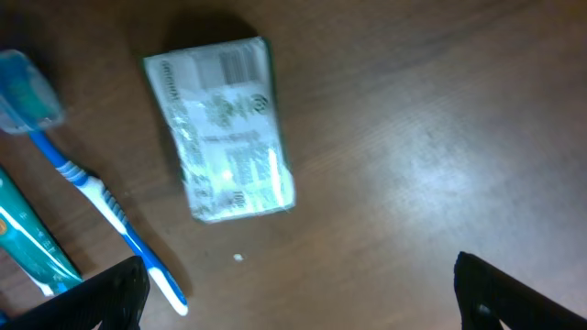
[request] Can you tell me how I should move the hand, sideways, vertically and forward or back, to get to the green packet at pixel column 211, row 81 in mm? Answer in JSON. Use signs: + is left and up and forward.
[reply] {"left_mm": 35, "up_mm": 50, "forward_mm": 60}
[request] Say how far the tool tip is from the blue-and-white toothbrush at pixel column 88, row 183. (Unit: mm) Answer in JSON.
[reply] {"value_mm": 136}
